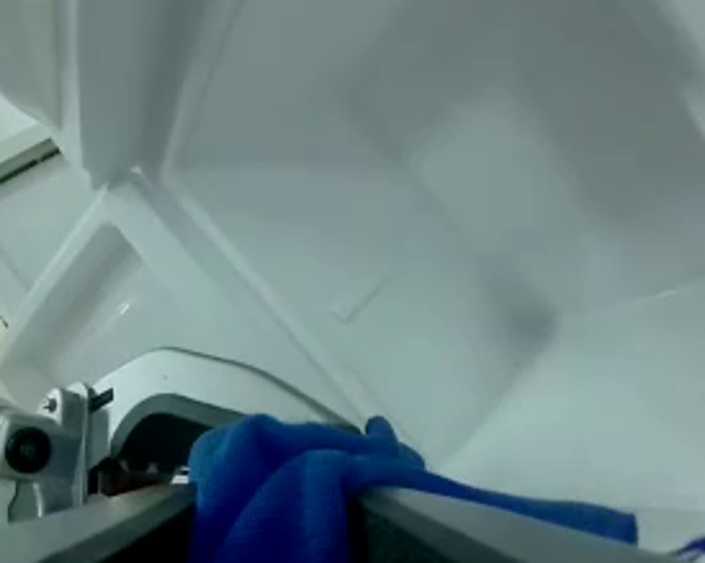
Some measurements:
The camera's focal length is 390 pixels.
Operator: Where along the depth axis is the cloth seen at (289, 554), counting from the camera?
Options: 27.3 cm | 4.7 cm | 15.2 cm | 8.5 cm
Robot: 8.5 cm
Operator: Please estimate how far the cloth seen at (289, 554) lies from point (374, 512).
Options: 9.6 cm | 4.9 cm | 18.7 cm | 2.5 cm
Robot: 2.5 cm
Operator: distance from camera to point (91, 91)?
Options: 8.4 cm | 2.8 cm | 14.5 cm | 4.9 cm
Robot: 14.5 cm
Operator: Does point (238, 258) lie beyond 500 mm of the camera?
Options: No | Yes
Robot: No
